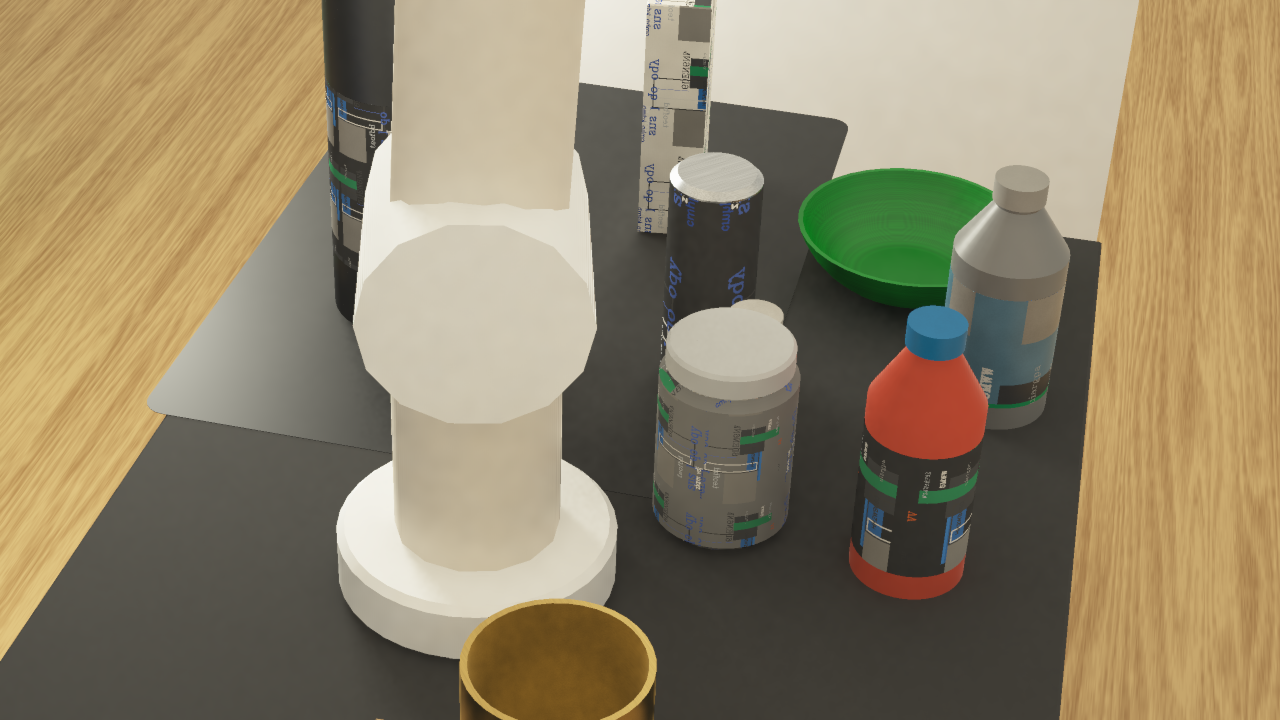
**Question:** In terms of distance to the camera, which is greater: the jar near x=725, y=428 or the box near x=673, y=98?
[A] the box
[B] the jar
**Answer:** A

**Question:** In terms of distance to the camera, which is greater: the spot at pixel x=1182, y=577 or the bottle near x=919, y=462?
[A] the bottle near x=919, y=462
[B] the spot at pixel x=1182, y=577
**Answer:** B

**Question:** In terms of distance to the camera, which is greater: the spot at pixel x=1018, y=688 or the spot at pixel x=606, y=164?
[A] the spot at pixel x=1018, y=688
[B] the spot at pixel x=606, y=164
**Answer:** B

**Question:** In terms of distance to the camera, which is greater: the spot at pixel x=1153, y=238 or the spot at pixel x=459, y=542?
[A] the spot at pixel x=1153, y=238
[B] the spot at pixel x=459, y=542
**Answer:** A

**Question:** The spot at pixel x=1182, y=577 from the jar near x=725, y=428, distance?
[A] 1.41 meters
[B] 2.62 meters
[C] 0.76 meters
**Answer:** A

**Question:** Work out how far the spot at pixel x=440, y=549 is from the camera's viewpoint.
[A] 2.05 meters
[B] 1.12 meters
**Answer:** B

